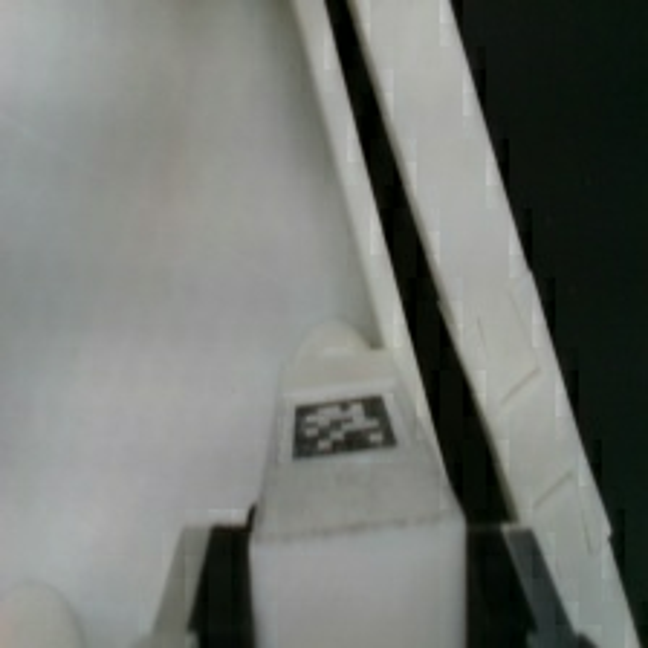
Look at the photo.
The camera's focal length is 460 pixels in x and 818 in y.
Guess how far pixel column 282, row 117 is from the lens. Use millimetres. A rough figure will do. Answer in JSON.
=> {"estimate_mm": 146}
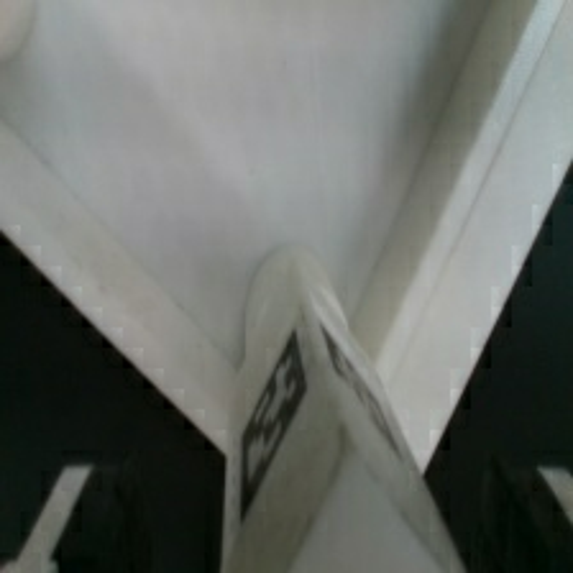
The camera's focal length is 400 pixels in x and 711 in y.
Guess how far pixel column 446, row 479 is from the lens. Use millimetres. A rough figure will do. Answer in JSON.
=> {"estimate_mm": 168}
